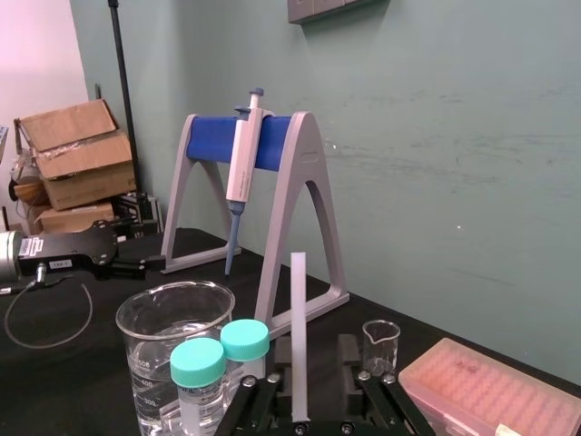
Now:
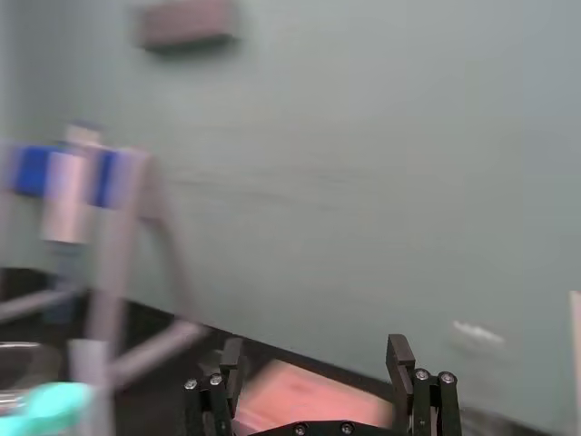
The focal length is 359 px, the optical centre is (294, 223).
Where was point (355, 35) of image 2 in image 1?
out of view
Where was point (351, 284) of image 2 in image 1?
[513, 269]
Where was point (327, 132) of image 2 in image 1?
[495, 92]
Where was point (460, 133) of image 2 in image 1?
out of view
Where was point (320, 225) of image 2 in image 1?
[477, 200]
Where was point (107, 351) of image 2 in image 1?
[268, 302]
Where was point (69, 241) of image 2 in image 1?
[238, 199]
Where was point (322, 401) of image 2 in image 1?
[498, 386]
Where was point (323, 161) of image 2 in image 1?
[487, 126]
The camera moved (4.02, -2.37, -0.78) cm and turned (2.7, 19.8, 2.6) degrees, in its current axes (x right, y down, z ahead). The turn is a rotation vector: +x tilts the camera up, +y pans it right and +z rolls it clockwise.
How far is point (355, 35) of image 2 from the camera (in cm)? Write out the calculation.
Same point in image 1: out of view, so can't triangulate
Depth by eye ≈ 62.3 cm
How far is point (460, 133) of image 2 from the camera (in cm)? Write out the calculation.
Same point in image 1: out of view, so can't triangulate
Depth by eye ≈ 57.7 cm
